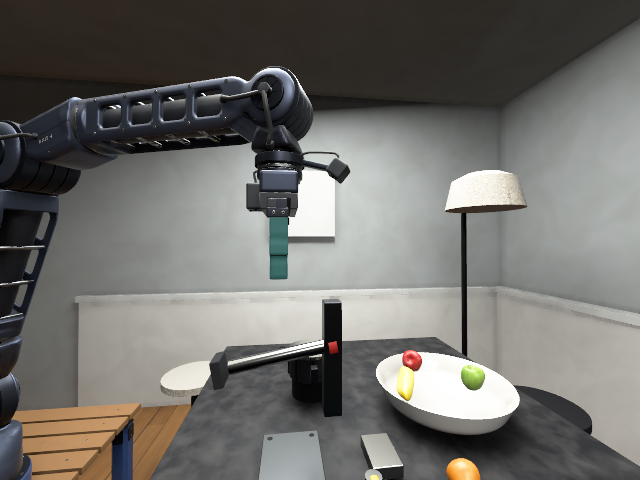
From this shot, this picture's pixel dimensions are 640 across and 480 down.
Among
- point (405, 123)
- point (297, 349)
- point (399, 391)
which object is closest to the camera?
point (297, 349)

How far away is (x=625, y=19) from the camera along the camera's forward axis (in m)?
1.70

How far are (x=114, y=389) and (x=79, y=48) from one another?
8.657ft

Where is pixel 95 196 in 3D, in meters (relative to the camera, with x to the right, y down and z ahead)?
(-1.915, -0.371, 2.330)

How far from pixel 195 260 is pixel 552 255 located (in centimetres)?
302.2

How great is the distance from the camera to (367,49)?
1962 mm

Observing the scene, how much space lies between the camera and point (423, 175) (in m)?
2.69

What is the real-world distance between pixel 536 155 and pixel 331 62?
193.3 centimetres

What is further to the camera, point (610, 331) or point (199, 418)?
point (610, 331)

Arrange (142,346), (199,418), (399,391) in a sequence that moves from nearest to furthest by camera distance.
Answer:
(399,391) → (199,418) → (142,346)

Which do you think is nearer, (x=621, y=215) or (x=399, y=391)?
(x=399, y=391)

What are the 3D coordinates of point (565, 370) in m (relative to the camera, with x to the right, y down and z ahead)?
(1.836, 0.976, 2.043)

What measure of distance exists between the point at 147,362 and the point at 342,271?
6.079ft

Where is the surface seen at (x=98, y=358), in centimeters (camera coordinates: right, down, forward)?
(-184.4, 98.7, 227.5)

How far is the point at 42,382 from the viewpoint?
2267 millimetres

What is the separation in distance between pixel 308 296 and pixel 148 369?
148.3 cm

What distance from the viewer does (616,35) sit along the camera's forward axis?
71.29 inches

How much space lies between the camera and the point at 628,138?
68.79 inches

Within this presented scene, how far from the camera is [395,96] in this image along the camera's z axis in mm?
2593

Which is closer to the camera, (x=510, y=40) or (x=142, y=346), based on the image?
(x=510, y=40)

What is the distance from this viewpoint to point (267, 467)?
1.678ft

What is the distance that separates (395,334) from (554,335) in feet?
3.98

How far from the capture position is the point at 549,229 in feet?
7.46
